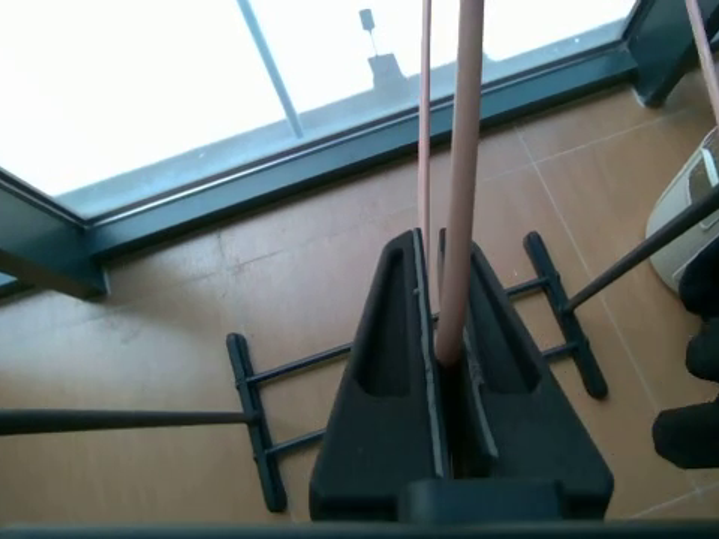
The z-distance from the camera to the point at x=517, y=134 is 4 feet.
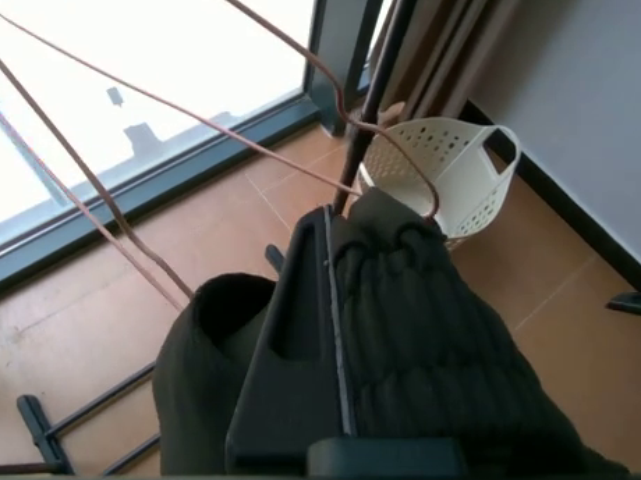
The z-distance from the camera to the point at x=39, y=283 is 4 feet.
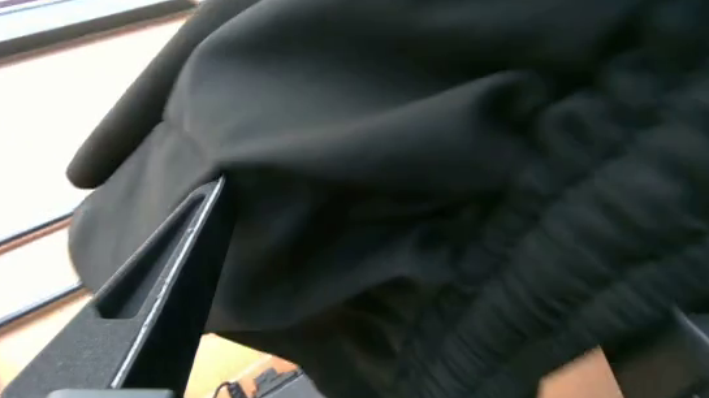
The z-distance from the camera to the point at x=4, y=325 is 3 feet.
